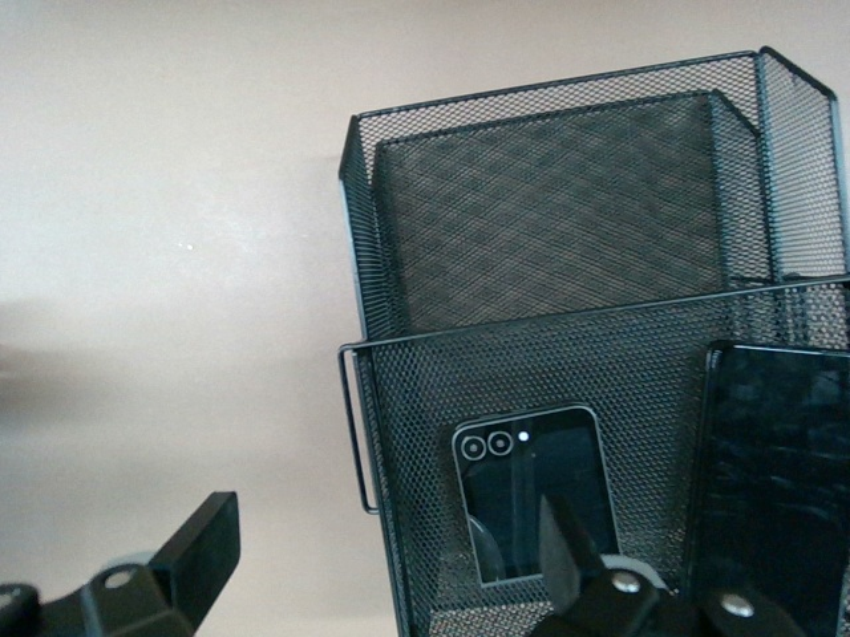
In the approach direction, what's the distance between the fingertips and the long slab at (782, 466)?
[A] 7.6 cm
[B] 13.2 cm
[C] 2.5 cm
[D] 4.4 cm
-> [A] 7.6 cm
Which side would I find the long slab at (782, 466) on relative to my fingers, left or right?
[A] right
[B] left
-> [A] right
